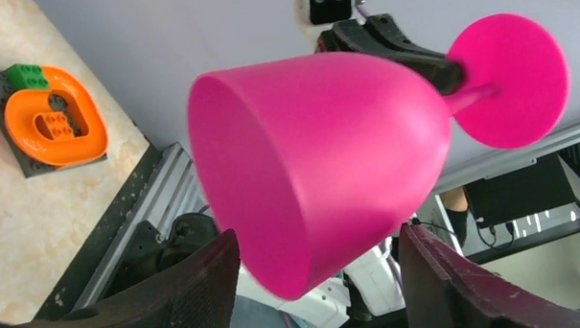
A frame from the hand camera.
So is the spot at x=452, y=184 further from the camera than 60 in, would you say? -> no
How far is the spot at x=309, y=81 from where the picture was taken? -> The estimated depth of the spot at x=309, y=81 from the camera is 0.138 m.
